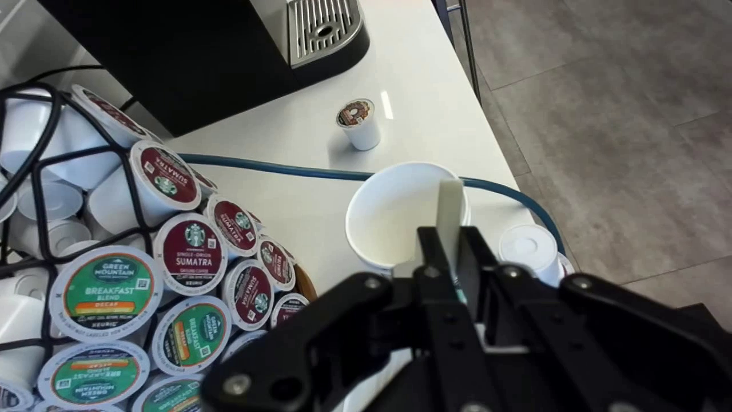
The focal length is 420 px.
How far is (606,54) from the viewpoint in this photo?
5.370ft

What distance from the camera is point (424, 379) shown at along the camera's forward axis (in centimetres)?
8.5

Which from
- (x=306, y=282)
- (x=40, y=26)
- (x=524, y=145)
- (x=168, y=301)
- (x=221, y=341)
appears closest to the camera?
(x=168, y=301)

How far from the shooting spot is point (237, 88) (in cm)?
62.0

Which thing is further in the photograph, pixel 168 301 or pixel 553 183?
pixel 553 183

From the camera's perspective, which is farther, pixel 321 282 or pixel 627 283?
pixel 627 283

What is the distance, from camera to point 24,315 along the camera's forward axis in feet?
0.72

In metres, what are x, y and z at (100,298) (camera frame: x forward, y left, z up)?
(0.211, 0.135, -0.046)

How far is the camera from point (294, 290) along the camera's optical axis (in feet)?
1.23

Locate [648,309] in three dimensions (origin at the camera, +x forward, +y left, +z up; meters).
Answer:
(0.107, -0.072, -0.026)

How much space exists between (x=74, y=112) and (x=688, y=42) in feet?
6.37

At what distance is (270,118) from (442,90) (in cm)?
25.8

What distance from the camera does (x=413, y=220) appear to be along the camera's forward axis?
1.050ft

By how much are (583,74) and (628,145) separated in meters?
0.39

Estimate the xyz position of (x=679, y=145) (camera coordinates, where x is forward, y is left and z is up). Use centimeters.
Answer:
(132.1, -97.6, 19.5)

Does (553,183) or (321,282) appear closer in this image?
(321,282)

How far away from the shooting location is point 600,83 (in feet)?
5.13

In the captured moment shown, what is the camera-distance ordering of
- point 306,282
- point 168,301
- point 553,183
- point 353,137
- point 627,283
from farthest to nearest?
point 553,183 → point 627,283 → point 353,137 → point 306,282 → point 168,301

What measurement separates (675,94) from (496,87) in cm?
61.3

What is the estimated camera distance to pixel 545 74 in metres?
1.69

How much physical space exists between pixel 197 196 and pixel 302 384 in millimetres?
212

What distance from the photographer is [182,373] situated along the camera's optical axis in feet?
0.85

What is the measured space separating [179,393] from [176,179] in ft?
0.45
